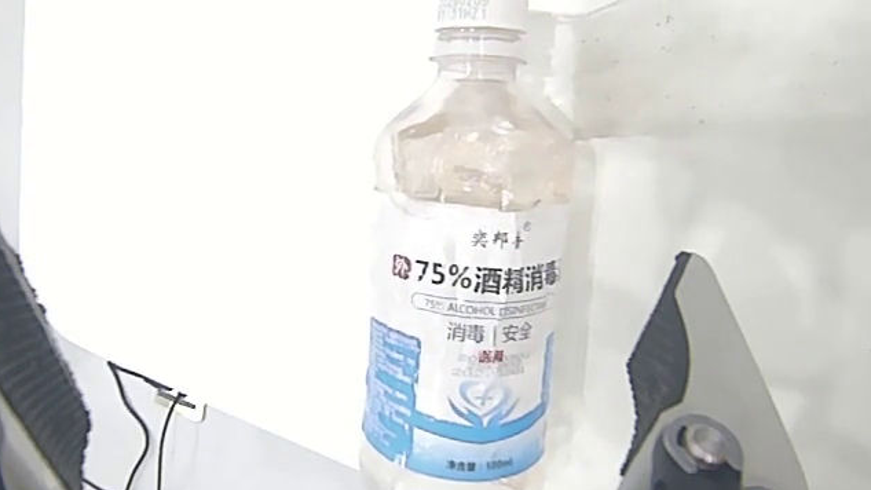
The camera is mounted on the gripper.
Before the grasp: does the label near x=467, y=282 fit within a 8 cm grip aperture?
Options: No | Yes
Yes
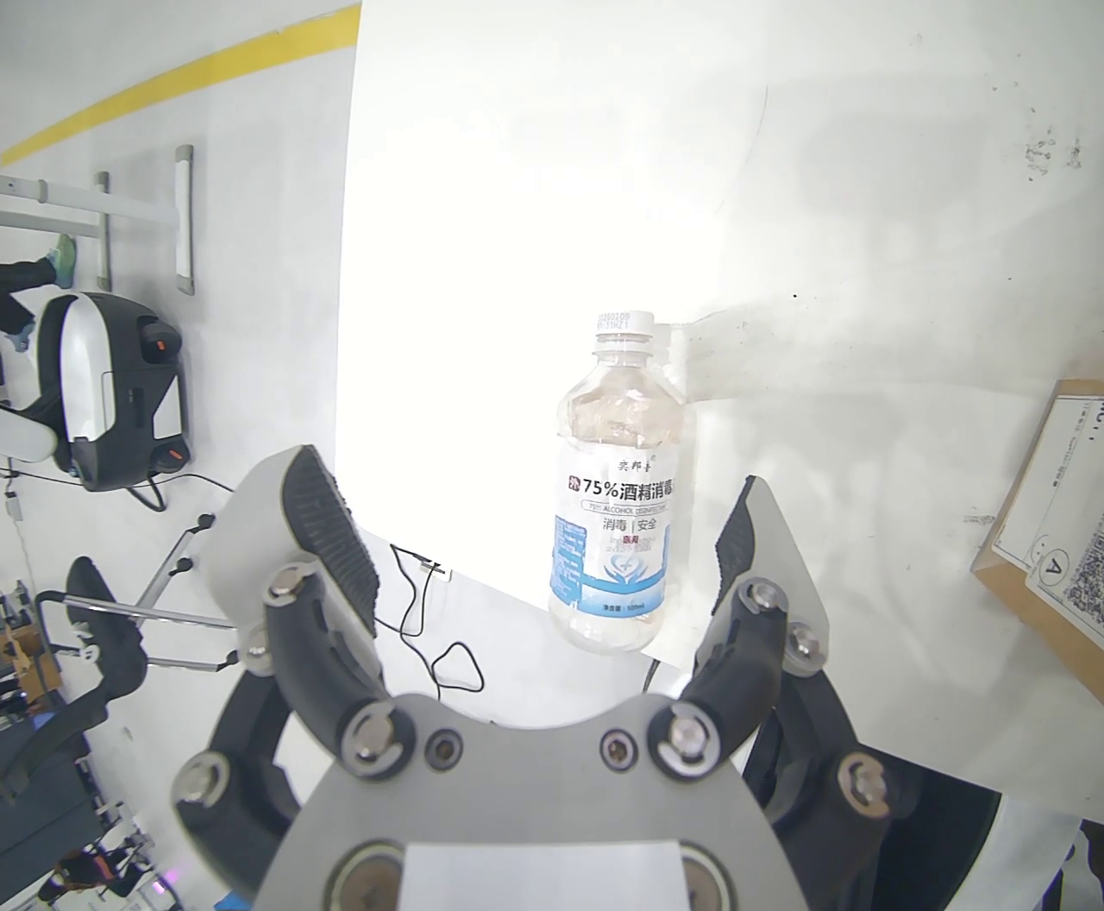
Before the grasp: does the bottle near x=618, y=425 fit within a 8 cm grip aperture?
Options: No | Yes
Yes
